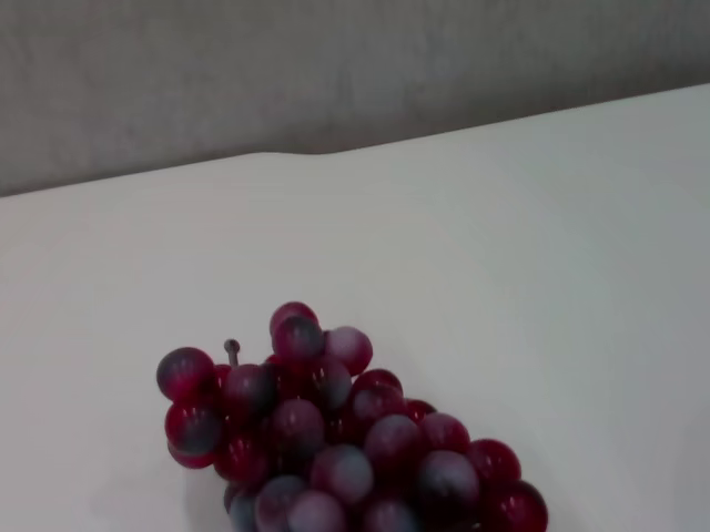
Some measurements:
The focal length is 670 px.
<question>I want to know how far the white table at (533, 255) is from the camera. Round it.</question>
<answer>0.35 metres</answer>
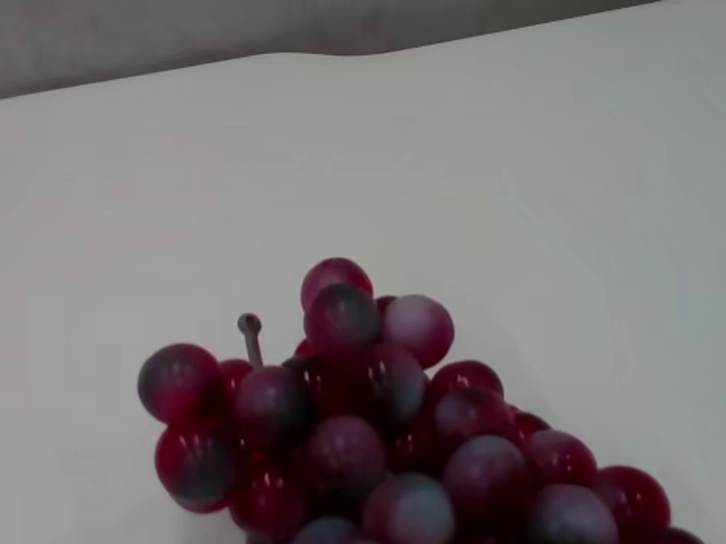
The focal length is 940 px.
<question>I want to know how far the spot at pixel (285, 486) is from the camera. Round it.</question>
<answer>0.19 metres</answer>
